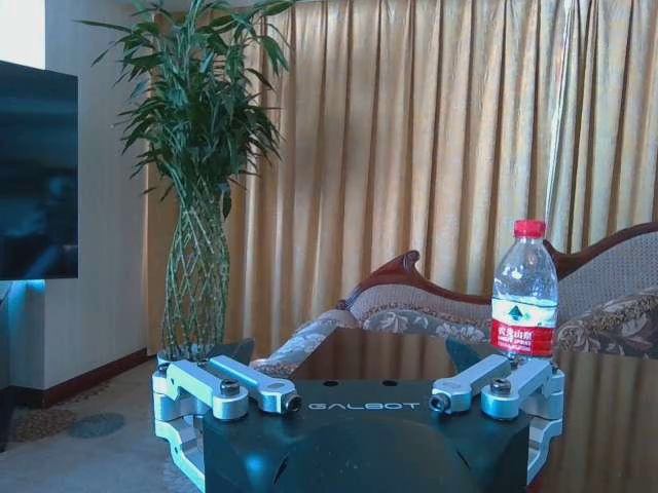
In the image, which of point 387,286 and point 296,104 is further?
point 296,104

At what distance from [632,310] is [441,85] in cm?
153.5

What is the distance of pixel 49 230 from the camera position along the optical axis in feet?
6.06

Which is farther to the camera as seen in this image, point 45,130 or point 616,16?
point 616,16

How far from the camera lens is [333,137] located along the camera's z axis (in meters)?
2.49

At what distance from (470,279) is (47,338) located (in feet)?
7.63

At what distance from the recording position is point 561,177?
86.90 inches

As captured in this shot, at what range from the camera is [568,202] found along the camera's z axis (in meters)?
2.21

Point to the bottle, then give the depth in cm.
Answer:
[525, 293], 43.7 cm

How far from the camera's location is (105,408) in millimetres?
2112

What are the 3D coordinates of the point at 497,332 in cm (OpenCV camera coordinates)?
(18.8, 9.1, 45.6)

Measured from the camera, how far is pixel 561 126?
2.19m

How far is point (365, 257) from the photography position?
8.214 feet

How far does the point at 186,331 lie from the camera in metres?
2.02

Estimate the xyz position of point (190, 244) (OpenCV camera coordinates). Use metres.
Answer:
(-0.676, -0.035, 1.952)

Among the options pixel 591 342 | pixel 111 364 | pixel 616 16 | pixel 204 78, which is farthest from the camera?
pixel 111 364

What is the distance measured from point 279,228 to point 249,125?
0.80 metres

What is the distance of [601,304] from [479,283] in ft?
2.61
